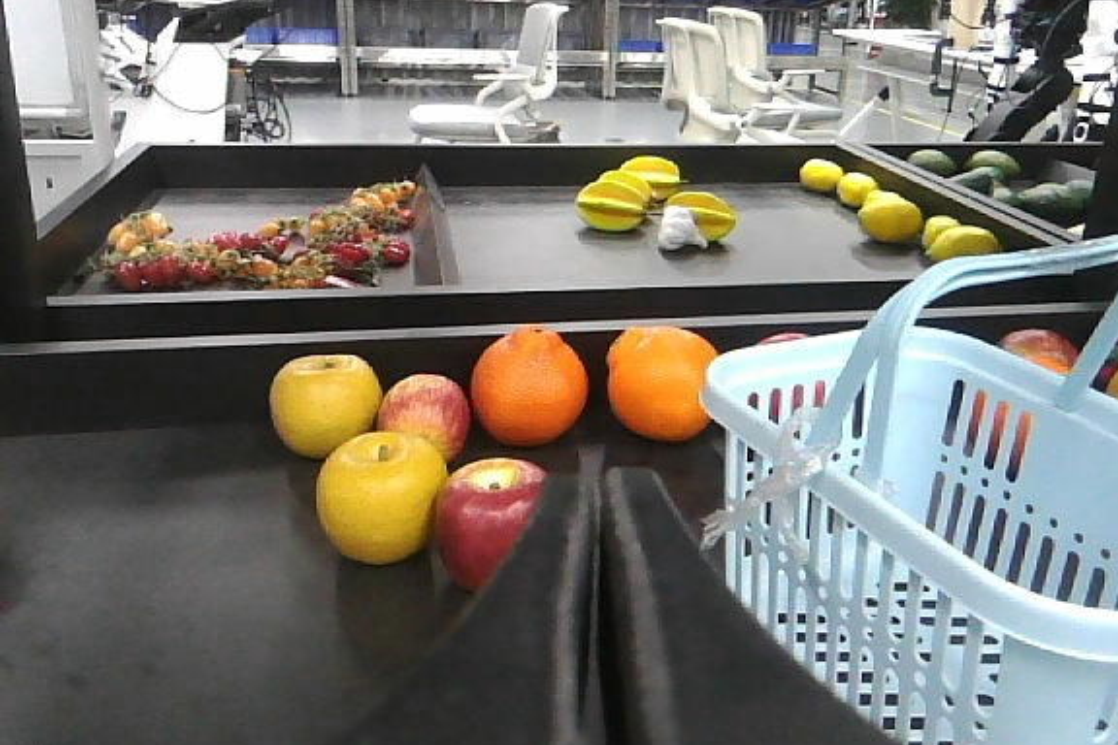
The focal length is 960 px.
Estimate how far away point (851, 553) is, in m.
0.45
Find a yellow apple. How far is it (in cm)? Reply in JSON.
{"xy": [325, 396], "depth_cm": 71.0}
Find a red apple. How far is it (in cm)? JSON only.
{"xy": [486, 503], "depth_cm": 56.6}
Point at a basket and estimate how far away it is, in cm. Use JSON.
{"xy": [952, 575], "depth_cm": 36.2}
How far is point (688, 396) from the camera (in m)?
0.75
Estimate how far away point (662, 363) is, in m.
0.75
